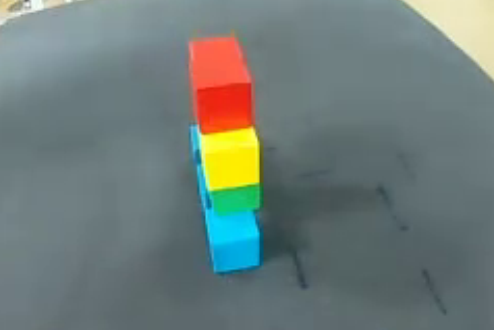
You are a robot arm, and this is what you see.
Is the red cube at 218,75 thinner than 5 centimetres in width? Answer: Yes
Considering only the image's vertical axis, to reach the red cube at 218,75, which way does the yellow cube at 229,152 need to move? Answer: Up
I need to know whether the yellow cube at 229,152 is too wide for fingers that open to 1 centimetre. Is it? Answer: Yes
